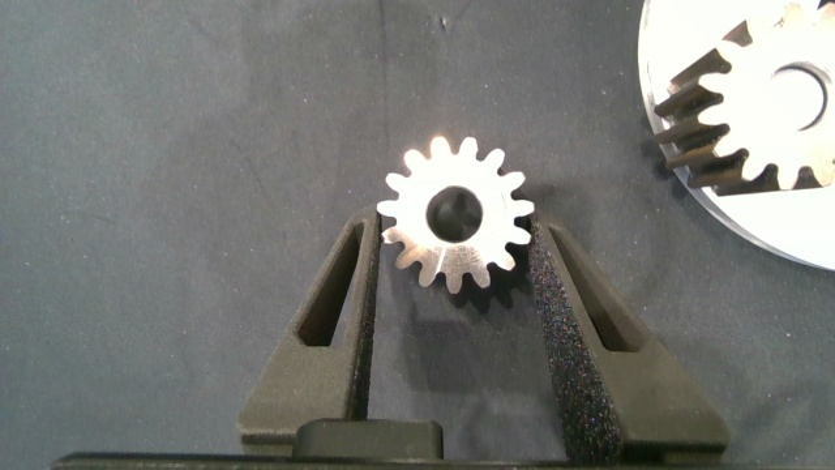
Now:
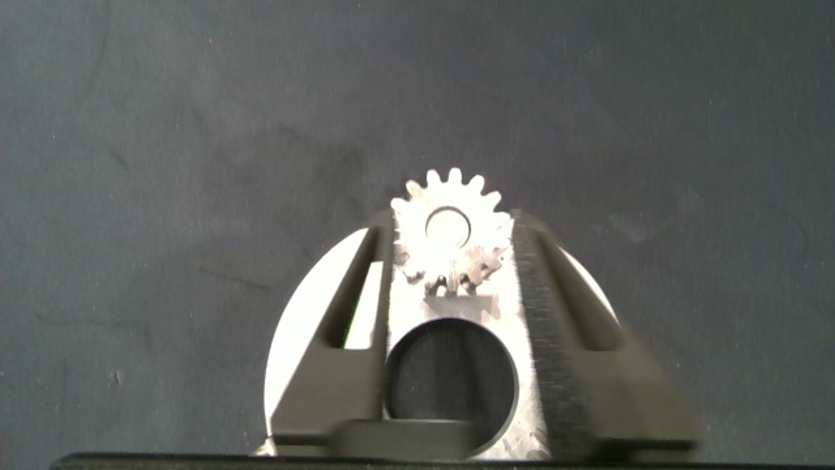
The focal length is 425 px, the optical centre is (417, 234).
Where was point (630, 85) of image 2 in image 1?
out of view
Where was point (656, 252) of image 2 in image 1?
out of view
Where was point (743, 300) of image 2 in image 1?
out of view
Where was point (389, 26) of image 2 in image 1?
out of view
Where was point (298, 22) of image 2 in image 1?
out of view
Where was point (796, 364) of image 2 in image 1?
out of view
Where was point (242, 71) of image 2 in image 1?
out of view
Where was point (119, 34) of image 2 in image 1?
out of view
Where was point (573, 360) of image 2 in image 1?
on the gripper
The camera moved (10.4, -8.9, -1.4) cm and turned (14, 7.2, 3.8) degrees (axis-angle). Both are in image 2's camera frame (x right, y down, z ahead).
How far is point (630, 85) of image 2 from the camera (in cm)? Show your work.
Match in image 1: out of view, so can't triangulate
Depth by eye ≈ 19.8 cm
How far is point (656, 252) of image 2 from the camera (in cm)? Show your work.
Match in image 1: out of view, so can't triangulate
Depth by eye ≈ 18.0 cm
